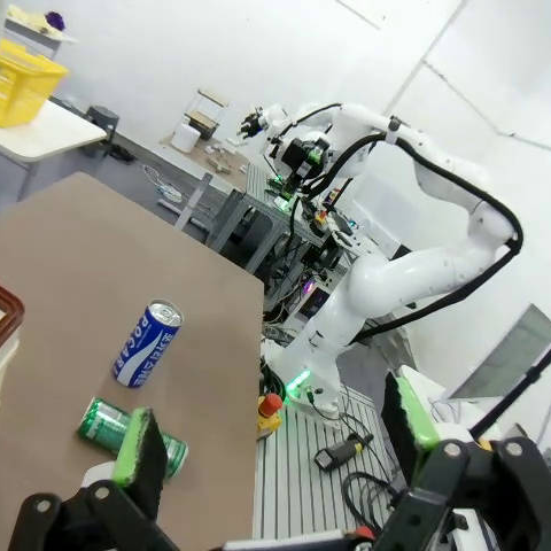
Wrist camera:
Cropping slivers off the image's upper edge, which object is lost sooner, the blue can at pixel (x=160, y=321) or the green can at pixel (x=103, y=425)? the blue can
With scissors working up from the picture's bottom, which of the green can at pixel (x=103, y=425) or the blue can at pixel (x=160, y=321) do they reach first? the green can
